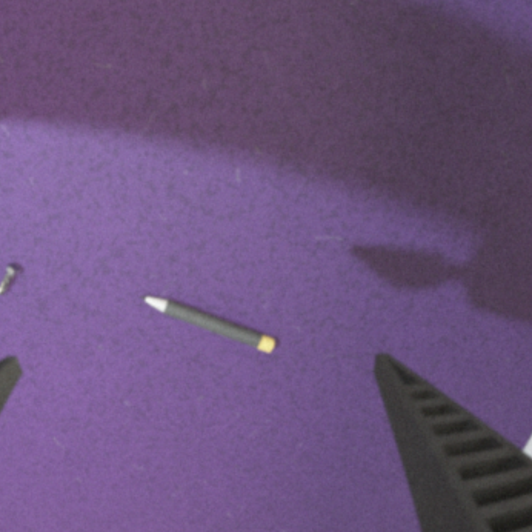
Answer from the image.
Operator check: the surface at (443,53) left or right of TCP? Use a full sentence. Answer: Measured against the claw, the surface at (443,53) lies right.
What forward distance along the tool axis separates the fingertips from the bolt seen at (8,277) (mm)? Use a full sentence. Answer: The axial distance from the jaws to the bolt seen at (8,277) is 173 millimetres.
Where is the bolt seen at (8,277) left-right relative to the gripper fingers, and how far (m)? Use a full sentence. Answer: The left/right gap between the gripper fingers and the bolt seen at (8,277) measures 0.171 metres left.
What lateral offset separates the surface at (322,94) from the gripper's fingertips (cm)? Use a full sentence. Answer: The off-center distance of the surface at (322,94) from the gripper centerline is 5.9 centimetres right.
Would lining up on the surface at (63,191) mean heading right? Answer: Nope.
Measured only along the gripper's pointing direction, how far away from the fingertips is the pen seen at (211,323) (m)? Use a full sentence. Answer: Along the gripper's pointing direction, the pen seen at (211,323) lies ahead of the fingertips by 0.170 metres.
